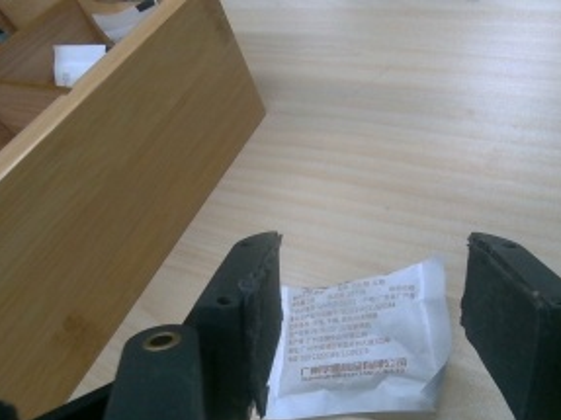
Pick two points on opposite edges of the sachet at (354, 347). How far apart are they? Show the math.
True span ~ 4.3 cm
Edge pixels: (350, 281), (359, 413)
Span in pixels = sqrt((359 - 350)**2 + (413 - 281)**2) = 132 px
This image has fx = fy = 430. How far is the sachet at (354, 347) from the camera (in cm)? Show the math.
Distance = focal length * true span / span in pixels = 430 * 4.3 / 132 = 14.0 cm
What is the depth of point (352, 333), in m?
0.141
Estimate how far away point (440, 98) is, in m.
0.218
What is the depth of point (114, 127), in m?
0.156
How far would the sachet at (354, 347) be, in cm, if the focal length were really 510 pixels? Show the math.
Distance = focal length * true span / span in pixels = 510 * 4.3 / 132 = 16.6 cm
